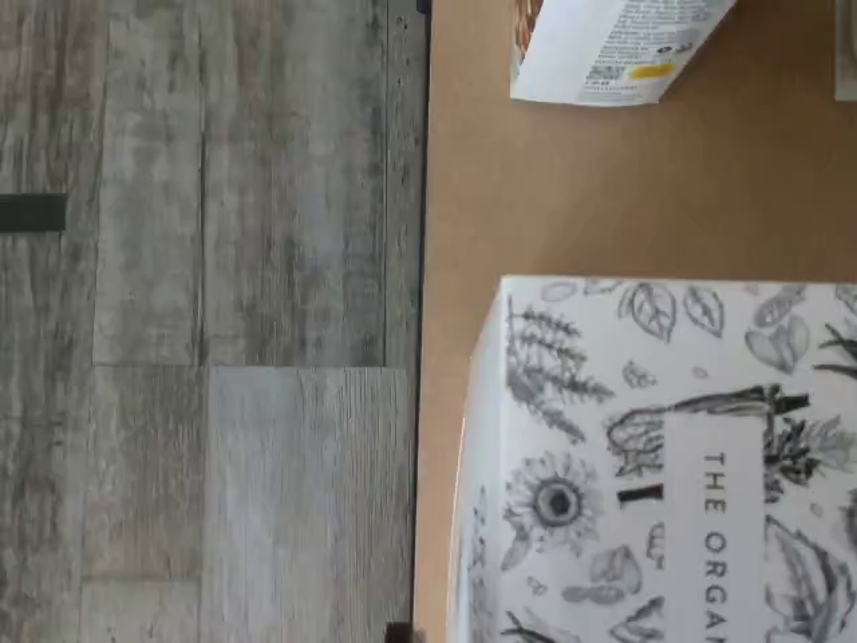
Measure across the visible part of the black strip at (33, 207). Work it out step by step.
Real size ≈ 1.8 cm
Edges: (33, 194), (33, 232)
Apparent size = 232 - 194 = 38 px
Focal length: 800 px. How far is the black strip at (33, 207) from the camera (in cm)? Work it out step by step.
Depth = focal length · real size / apparent size = 800 · 1.8 / 38 = 37.9 cm
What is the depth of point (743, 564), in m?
0.118
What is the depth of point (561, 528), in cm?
12.1
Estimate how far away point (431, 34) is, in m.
0.323
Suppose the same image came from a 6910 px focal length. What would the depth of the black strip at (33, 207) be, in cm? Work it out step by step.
Depth = focal length · real size / apparent size = 6910 · 1.8 / 38 = 327.3 cm
